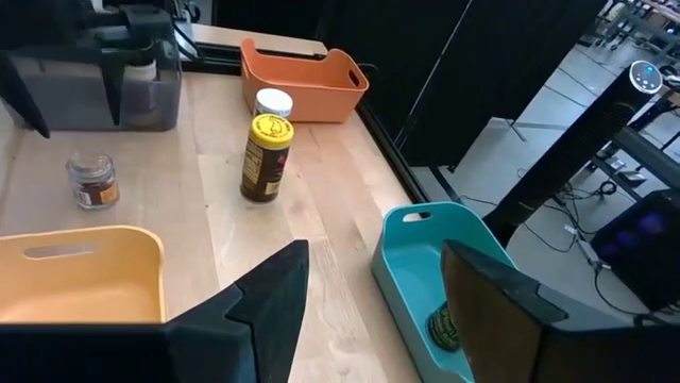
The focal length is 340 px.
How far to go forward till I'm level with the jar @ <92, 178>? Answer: 22.6 cm
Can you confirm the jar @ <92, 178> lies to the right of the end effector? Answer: Nope
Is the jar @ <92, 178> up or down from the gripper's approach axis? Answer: Down
